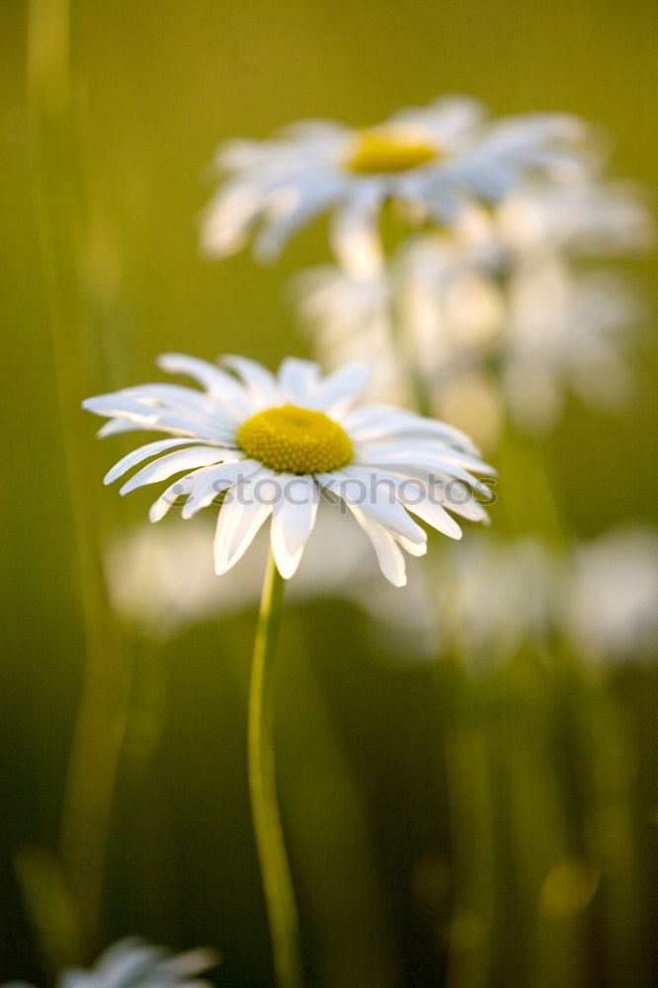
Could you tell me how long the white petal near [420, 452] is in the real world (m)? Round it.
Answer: 0.02m
